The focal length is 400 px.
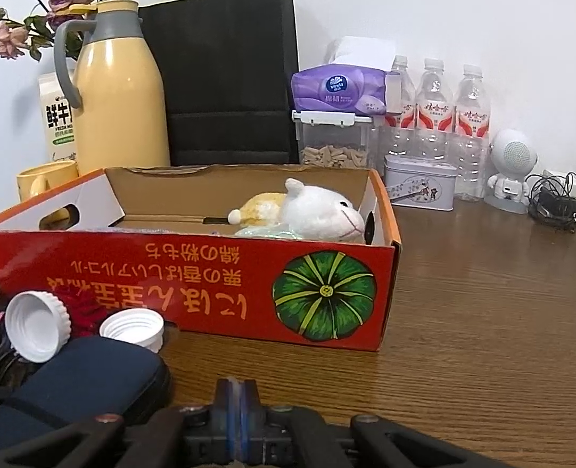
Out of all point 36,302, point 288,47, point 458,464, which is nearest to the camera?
point 458,464

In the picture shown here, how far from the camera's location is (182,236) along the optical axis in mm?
221

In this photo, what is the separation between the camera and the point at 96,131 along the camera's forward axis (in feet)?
1.568

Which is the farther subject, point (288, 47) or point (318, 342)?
point (288, 47)

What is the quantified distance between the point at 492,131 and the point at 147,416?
0.660m

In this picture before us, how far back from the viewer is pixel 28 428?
0.126 m

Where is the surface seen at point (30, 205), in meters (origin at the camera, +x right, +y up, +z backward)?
(-0.247, 0.036, -0.326)

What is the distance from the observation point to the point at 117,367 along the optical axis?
0.173 m

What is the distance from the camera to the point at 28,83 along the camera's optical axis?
2.475 ft

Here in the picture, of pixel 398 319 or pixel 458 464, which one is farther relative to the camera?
pixel 398 319

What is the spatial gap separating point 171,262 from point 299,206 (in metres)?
0.100

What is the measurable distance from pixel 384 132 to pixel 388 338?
16.94 inches

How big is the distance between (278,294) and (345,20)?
55.7cm

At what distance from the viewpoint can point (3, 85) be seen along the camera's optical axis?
768mm

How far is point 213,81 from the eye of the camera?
0.579m

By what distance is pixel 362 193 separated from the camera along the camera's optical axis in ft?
1.396

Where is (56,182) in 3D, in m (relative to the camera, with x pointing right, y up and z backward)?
(-0.318, 0.082, -0.483)

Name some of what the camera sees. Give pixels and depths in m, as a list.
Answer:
- dark blue pouch [83, 390]: 0.154 m
- black paper bag [229, 80]: 0.571 m
